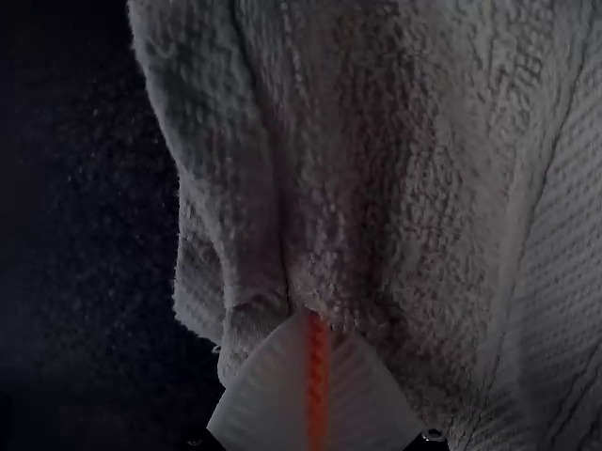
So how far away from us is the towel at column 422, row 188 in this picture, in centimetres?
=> About 11.9 cm.
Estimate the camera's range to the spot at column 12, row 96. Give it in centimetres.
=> Estimated at 25.8 cm.
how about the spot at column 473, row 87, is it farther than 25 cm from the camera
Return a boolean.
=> false
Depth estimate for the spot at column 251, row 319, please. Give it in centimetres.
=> About 13.9 cm from the camera.
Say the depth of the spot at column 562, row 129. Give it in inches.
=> It's 3.8 in away.
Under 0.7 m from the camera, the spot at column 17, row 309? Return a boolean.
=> true
